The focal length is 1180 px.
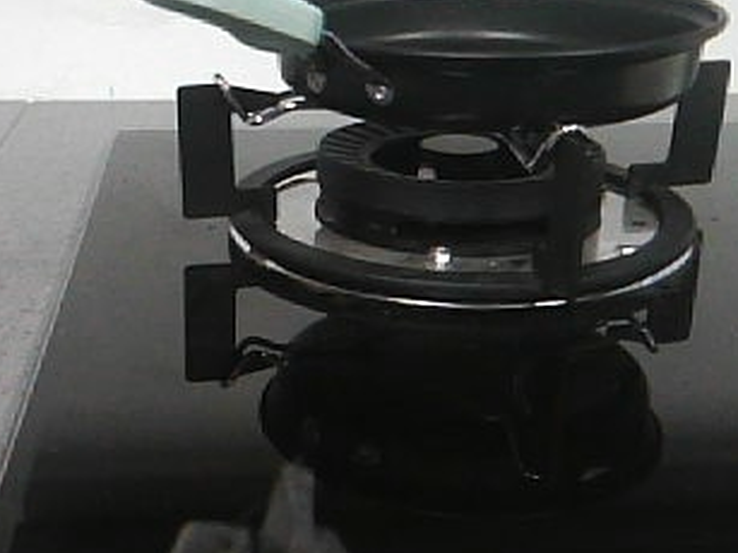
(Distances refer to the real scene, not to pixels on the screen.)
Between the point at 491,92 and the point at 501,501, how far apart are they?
141 mm

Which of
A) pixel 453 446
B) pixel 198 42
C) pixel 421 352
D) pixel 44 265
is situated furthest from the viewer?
pixel 198 42

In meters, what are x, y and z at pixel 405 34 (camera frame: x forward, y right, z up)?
(0.513, 0.015, 0.103)

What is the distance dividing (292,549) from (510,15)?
43.7 centimetres

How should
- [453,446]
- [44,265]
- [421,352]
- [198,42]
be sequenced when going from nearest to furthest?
[453,446]
[421,352]
[44,265]
[198,42]

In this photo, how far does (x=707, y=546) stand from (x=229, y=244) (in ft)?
0.762

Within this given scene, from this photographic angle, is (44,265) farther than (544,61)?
Yes

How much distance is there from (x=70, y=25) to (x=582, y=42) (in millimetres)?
332

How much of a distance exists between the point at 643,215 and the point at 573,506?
21.2cm

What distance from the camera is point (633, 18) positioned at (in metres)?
0.482

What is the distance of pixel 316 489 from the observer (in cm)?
28.8

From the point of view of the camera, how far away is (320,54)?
0.374 m

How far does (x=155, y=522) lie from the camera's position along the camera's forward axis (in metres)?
0.273

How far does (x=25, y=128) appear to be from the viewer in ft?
2.118

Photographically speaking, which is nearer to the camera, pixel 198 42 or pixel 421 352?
pixel 421 352

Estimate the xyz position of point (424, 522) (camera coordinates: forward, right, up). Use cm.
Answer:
(27.7, 1.3, -5.8)

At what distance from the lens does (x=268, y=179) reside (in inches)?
19.53

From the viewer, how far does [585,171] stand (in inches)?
15.27

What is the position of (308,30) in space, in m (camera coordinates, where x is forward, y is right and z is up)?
(0.355, -0.018, 0.073)

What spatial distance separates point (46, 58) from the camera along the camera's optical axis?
2.303 feet

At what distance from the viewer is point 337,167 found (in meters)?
0.438

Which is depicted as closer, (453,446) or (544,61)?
(453,446)

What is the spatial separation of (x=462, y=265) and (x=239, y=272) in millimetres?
82
